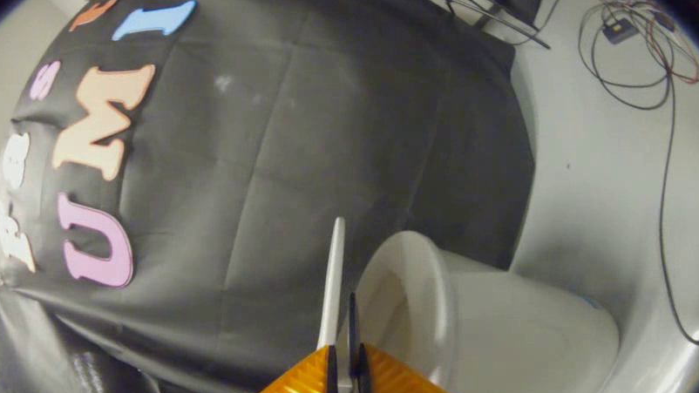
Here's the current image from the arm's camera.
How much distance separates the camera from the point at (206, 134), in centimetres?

Maybe 57.2 centimetres.

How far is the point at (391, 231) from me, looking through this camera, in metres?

0.602 metres.

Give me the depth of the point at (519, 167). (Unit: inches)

It's about 23.9 inches away.

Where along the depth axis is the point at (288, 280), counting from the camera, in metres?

That's 0.601 metres.

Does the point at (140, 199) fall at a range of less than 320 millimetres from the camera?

No

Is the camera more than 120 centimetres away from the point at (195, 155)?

No

